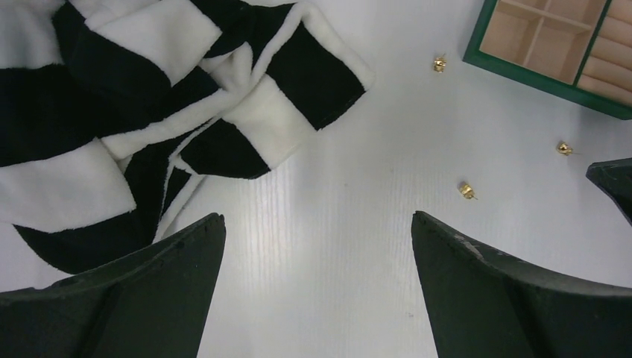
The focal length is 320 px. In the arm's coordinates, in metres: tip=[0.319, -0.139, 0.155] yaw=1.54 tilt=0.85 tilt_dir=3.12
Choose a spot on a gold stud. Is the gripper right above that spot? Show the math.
Gold stud: at (440, 63)
Going straight down, the gripper lands at: (320, 195)
Gap right in the image ~ 0.105 m
Gap up in the image ~ 0.116 m
Image right, in the arm's axes = (cos(yaw), sin(yaw)) = (cos(1.54), sin(1.54)) = (0.031, 1.000)
Image up, in the arm's axes = (-sin(yaw), cos(yaw)) = (-1.000, 0.031)
Move = gap right * image right + gap up * image up = 0.105 * (0.031, 1.000) + 0.116 * (-1.000, 0.031) = (-0.113, 0.109) m
Target = tip + move = (0.319, -0.139) + (-0.113, 0.109) = (0.206, -0.030) m
Distance to move = sqrt((-0.113)**2 + 0.109**2) = 0.157 m
Lined up (within 0.02 m)? 0.157 >= 0.02, so no
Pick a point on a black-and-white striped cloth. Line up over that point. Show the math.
Black-and-white striped cloth: at (163, 92)
Going straight down, the gripper lands at: (320, 195)
Gap right in the image ~ -0.099 m
Gap up in the image ~ 0.073 m
Image right, in the arm's axes = (cos(yaw), sin(yaw)) = (cos(1.54), sin(1.54)) = (0.031, 1.000)
Image up, in the arm's axes = (-sin(yaw), cos(yaw)) = (-1.000, 0.031)
Move = gap right * image right + gap up * image up = -0.099 * (0.031, 1.000) + 0.073 * (-1.000, 0.031) = (-0.076, -0.097) m
Target = tip + move = (0.319, -0.139) + (-0.076, -0.097) = (0.243, -0.236) m
Distance to move = sqrt((-0.076)**2 + (-0.097)**2) = 0.123 m
Lined up already (within 0.02 m)? 0.123 >= 0.02, so no
